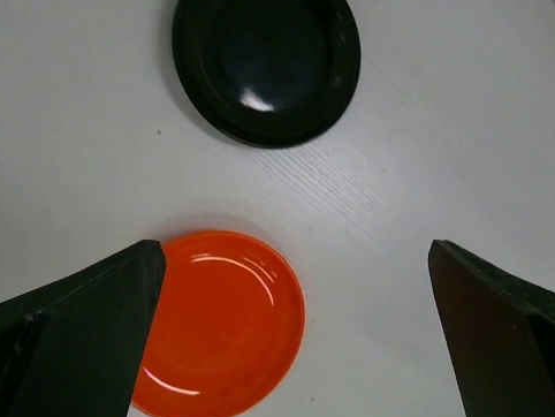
Which horizontal direction in the frame should the gripper slide to line up with the orange plate seen at column 228, row 325?
left
In this photo, is the gripper on the right or the left side of the black plate seen at column 266, row 38?
right
Would the fingertips move past the orange plate seen at column 228, row 325 with the gripper advancing 5 centimetres? (Y/N)
N
Taking the orange plate seen at column 228, row 325 as the starting point, is the black plate seen at column 266, row 38 up or down in the frame?
up
